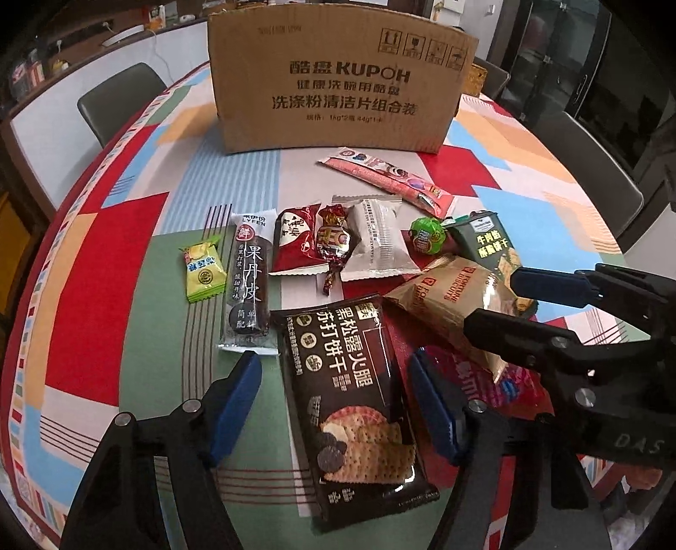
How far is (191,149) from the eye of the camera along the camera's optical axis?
23.2 centimetres

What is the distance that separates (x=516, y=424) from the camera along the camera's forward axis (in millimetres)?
62

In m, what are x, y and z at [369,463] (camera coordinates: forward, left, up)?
(0.097, -0.015, -0.079)

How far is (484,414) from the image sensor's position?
2.66 inches

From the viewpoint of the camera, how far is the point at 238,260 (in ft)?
0.477

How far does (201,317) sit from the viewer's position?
142 millimetres

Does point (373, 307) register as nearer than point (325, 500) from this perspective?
No

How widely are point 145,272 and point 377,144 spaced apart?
24.2cm

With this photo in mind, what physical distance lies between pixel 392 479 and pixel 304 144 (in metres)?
0.271

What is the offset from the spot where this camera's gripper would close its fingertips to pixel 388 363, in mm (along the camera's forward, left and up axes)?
(-6, -27, -3)

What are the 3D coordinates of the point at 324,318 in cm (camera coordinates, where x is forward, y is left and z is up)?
(13.2, 0.5, -1.5)

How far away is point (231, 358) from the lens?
0.433 feet

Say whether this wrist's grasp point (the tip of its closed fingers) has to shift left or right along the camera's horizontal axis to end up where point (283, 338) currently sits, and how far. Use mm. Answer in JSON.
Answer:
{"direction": "left", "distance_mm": 27}

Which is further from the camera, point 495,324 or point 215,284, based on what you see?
point 215,284

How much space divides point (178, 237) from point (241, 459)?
0.158 m

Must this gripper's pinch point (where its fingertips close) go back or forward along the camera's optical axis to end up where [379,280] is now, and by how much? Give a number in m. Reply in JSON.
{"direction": "forward", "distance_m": 0.032}

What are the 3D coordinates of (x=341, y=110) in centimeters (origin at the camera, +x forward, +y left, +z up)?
(19.6, -0.6, 16.1)

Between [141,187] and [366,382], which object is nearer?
[366,382]

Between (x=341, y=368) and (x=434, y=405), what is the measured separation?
5.1 cm

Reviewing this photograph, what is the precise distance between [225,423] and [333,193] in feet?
0.594

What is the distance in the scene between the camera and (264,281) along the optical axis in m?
0.144

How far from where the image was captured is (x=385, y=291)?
0.159 metres

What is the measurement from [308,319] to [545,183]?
0.405 meters

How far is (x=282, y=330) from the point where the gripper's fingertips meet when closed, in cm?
3.1

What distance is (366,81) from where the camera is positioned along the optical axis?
17.1 centimetres

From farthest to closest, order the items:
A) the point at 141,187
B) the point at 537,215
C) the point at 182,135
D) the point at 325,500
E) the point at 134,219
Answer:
the point at 182,135
the point at 537,215
the point at 141,187
the point at 134,219
the point at 325,500

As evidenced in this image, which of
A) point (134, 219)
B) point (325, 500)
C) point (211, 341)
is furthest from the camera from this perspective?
point (134, 219)
